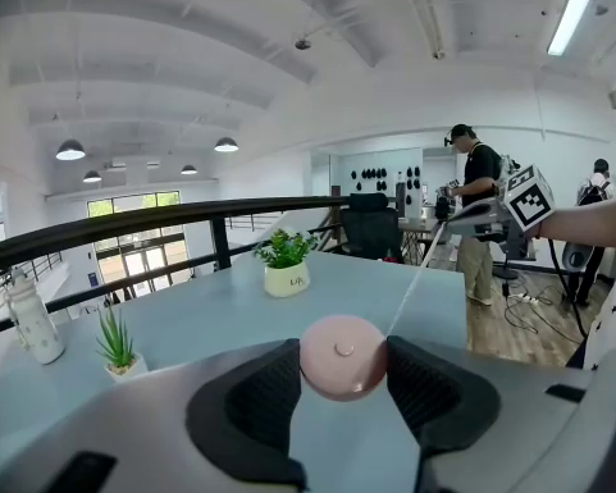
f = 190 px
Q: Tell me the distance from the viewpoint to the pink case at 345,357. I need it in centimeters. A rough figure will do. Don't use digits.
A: nine centimetres
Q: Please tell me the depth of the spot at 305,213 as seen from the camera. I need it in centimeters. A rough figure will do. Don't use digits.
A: three hundred twenty-four centimetres
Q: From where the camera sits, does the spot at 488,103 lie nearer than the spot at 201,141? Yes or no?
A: yes
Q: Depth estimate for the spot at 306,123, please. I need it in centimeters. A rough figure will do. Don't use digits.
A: three hundred eighty-five centimetres
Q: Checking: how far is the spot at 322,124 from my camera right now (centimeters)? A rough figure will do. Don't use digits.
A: three hundred sixty-five centimetres
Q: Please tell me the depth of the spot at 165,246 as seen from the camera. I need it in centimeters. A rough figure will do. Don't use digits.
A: five hundred four centimetres
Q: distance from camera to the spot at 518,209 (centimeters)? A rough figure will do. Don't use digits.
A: nineteen centimetres
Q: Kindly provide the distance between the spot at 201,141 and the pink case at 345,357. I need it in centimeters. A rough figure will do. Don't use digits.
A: six hundred seventy-one centimetres
